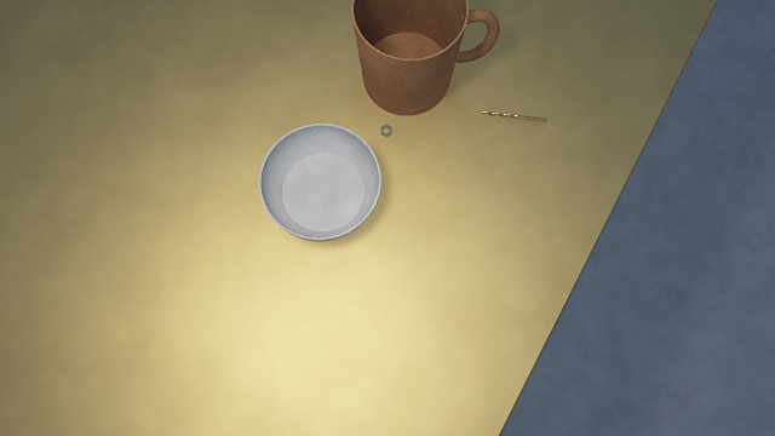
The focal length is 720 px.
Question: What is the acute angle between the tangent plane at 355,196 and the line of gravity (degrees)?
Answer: 90

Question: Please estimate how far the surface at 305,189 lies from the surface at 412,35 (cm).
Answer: 17.3

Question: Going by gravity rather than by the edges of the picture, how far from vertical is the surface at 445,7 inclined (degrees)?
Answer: 2

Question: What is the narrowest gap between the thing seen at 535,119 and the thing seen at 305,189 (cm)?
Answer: 11.2

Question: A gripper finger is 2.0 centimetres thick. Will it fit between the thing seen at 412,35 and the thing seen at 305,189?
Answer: Yes.

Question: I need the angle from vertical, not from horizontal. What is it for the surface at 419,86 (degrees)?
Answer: 2

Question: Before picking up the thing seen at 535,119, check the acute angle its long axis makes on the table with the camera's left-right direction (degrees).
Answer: 8

